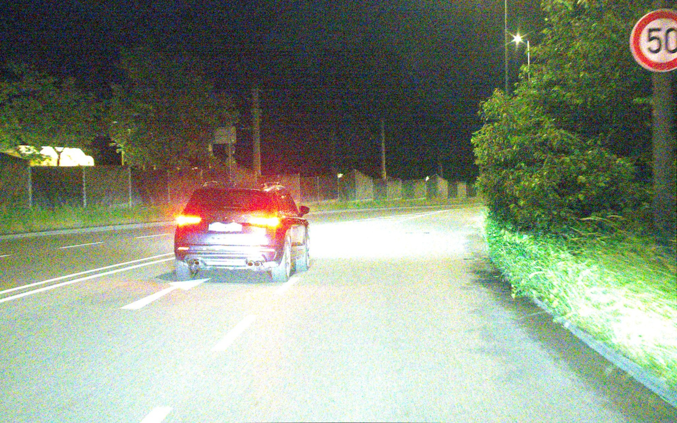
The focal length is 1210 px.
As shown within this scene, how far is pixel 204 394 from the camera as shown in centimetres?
900

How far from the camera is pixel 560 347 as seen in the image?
11987 mm

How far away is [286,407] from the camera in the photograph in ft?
27.7

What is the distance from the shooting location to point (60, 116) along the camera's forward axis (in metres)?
44.7

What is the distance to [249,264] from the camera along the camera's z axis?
17926 millimetres

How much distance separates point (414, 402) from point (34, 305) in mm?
7627

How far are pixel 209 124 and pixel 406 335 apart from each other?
3981 cm

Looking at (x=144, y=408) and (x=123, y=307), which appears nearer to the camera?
(x=144, y=408)

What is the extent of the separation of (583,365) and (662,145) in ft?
21.6

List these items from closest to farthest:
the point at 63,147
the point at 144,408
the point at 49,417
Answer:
the point at 49,417 < the point at 144,408 < the point at 63,147

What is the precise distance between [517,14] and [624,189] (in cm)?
2966

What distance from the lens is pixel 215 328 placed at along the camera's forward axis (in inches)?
513

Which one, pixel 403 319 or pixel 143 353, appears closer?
pixel 143 353

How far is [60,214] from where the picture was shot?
37.6 meters

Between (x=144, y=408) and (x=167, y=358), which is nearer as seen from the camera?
(x=144, y=408)

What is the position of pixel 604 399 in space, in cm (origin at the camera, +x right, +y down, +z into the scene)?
(201, 143, 905)

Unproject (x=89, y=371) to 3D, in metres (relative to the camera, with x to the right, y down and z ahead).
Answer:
(-2.02, 1.34, 9.88)

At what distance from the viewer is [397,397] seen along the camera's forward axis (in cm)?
895

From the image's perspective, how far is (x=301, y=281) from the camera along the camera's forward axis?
19712 mm

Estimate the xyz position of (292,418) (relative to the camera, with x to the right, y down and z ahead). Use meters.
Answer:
(-0.29, 1.39, 7.98)

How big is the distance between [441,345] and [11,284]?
8.25m

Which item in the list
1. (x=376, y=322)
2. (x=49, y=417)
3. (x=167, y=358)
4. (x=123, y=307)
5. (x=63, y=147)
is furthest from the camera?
(x=63, y=147)

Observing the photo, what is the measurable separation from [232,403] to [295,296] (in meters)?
8.37
